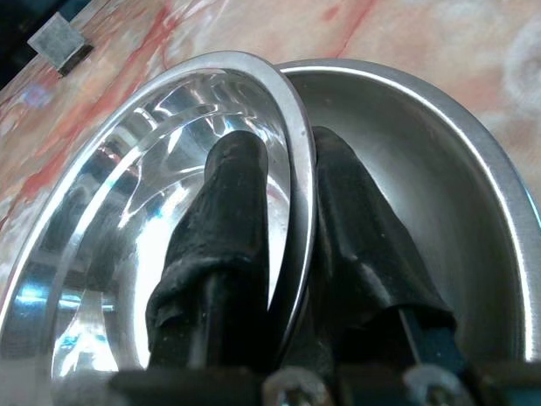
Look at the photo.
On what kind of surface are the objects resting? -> A marble-patterned surface
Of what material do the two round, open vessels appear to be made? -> Shiny metal, possibly stainless steel
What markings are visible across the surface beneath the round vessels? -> Irregular reddish streaks run across a mottled pinkish background.
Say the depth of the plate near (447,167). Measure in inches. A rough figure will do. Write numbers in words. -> four inches
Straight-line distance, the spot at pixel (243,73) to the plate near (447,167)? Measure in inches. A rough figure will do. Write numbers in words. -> three inches
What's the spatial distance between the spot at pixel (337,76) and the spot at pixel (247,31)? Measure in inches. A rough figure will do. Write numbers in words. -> six inches
